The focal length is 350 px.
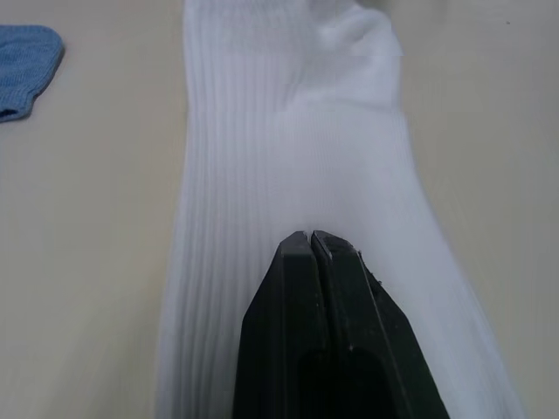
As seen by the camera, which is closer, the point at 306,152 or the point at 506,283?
the point at 506,283

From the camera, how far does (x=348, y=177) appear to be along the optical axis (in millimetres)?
111

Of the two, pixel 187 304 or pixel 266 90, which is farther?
pixel 266 90

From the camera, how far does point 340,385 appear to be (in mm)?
56

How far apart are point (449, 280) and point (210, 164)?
3.13 inches

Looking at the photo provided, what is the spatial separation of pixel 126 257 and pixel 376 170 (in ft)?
0.27

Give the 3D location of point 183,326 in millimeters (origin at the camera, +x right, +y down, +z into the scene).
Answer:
(-24, 29, 86)

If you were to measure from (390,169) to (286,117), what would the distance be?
40 millimetres

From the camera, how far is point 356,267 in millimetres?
70

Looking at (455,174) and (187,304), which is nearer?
(187,304)

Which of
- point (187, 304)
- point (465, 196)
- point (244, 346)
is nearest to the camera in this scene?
point (244, 346)

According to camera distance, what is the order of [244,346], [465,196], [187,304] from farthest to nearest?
1. [465,196]
2. [187,304]
3. [244,346]

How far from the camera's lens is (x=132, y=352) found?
86mm

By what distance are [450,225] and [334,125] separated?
0.05 meters

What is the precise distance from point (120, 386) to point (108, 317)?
0.02 m

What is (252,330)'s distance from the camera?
0.06 meters

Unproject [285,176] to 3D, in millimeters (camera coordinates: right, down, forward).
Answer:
(2, -10, 110)

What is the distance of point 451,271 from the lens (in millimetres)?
98

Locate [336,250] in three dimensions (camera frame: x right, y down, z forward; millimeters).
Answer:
(13, 9, 76)

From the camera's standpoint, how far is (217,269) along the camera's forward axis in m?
0.09

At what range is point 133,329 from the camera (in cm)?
8.9

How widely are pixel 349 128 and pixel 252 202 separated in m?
0.04

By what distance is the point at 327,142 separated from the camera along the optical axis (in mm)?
118
